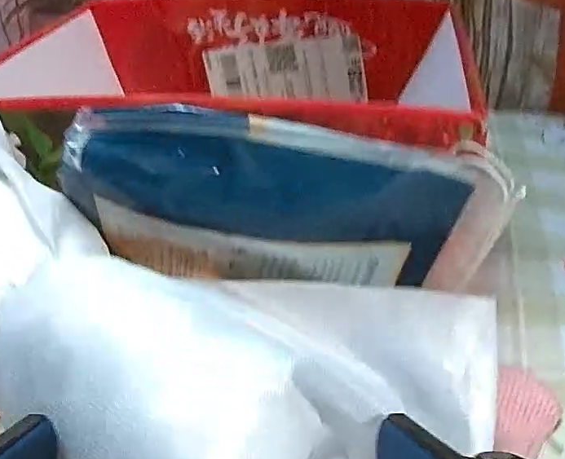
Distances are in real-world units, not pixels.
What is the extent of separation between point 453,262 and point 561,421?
11.6cm

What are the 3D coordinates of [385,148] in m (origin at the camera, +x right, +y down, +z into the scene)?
(0.036, -0.028, 0.208)

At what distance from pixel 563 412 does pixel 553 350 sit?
0.149 feet

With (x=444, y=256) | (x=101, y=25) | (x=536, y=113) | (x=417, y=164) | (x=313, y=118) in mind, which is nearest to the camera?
(x=417, y=164)

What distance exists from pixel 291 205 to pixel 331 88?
11.48 inches

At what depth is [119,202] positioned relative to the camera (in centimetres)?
22.6

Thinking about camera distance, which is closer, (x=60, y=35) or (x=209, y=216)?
(x=209, y=216)

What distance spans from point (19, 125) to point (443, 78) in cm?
24.7

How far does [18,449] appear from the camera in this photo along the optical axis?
10.1 centimetres

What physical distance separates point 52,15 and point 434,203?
74.4cm

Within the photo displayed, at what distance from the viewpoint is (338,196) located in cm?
21.8

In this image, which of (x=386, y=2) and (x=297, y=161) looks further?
(x=386, y=2)

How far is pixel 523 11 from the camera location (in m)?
0.595

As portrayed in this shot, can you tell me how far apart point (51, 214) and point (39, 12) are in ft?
2.272

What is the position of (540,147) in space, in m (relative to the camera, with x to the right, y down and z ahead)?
(0.234, -0.076, 0.515)

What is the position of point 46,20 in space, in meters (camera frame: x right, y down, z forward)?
(-0.331, -0.307, 0.793)

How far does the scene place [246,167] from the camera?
0.215 metres

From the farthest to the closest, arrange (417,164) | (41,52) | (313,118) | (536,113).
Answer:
(536,113), (41,52), (313,118), (417,164)

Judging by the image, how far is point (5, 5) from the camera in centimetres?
79.6

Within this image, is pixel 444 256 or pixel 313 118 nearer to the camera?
pixel 444 256

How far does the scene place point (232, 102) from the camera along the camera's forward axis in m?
0.272

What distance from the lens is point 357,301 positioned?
0.737 ft

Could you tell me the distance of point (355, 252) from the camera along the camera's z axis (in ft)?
0.760
